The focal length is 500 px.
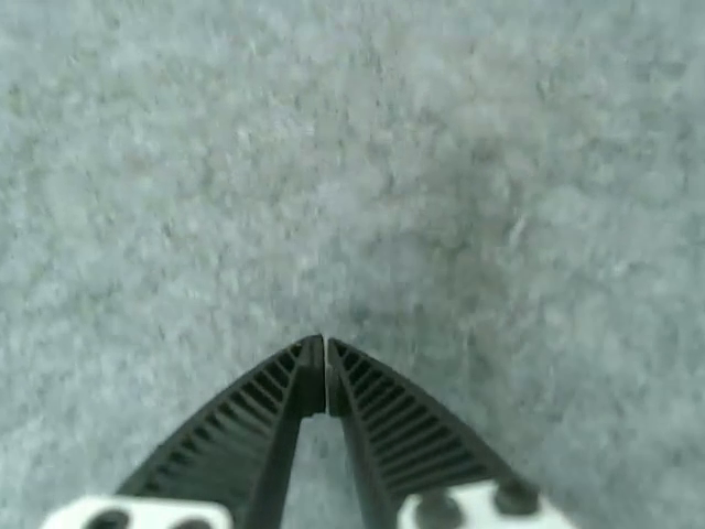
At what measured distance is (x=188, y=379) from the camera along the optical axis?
157 millimetres

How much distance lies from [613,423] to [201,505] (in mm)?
131

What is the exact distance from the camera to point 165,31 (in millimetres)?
201

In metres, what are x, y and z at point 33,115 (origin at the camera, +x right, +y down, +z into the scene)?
(-0.119, -0.056, 0.187)

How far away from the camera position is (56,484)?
0.15 meters

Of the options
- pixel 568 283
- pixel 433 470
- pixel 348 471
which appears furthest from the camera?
pixel 568 283

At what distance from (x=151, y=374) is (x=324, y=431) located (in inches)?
2.26

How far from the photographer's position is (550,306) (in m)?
0.17

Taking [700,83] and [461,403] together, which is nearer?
[461,403]

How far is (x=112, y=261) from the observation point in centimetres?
16.9

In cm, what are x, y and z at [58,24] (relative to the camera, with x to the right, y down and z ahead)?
(-11.8, -9.8, 20.1)

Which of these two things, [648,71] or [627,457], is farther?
[648,71]

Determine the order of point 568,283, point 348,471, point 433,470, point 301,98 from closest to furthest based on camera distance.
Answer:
point 433,470, point 348,471, point 568,283, point 301,98

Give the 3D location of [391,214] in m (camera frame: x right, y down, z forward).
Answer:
(0.015, -0.018, 0.176)

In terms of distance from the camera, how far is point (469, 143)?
0.609 ft

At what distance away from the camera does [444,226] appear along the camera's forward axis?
0.17 meters

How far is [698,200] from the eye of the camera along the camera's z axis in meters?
0.18

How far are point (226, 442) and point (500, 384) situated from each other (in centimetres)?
9.6

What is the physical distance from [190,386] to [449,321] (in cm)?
8.6

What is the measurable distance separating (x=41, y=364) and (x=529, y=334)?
0.513ft

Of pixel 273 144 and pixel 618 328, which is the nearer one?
pixel 618 328

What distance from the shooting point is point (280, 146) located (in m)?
0.18

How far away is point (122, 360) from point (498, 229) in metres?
0.13
